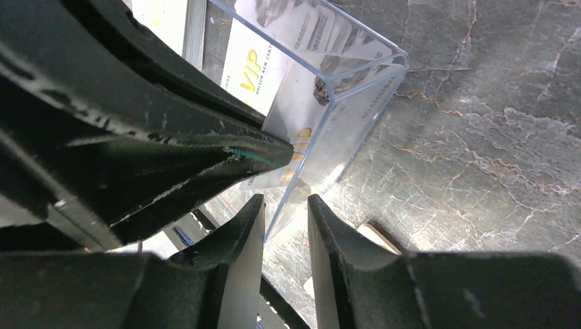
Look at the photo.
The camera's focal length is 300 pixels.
The 3D distance between pixel (257, 92) and pixel (577, 123) comes to 14 cm.
When pixel (355, 168) and pixel (577, 123) are compared by camera distance, the farther is pixel (355, 168).
Given pixel (182, 48) and pixel (205, 116), the farther one from the lens is pixel (182, 48).
In this image, pixel (257, 92) is behind pixel (216, 138) by roughly 9 cm.
Seen from the camera, pixel (205, 247) lies at a depth of 8 cm.
Pixel (216, 138) lies at a distance from pixel (205, 247) of about 3 cm.
A string stretched from pixel (182, 48) to pixel (355, 168) would measure 13 cm.
